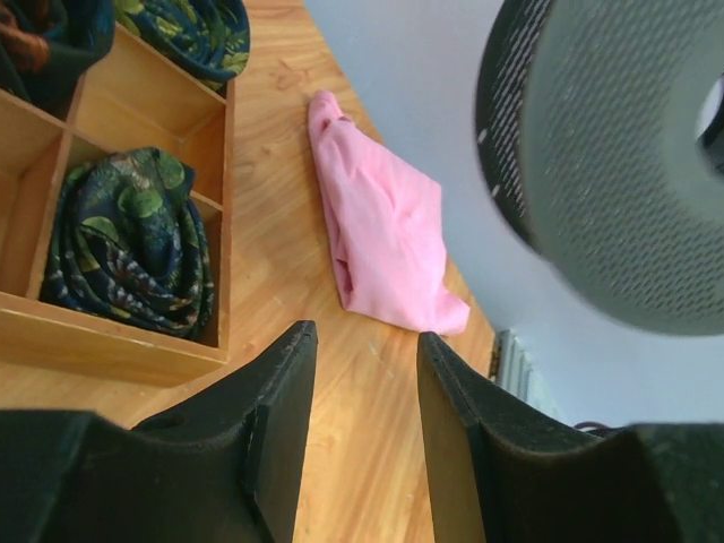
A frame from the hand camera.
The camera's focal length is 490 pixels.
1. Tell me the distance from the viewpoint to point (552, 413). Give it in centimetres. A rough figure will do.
Roughly 79 centimetres from the viewpoint.
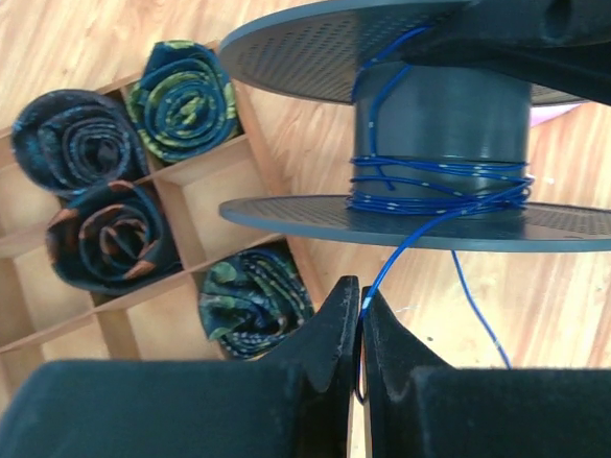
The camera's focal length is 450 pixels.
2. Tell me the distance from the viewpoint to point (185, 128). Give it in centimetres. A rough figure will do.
Roughly 39 centimetres from the viewpoint.
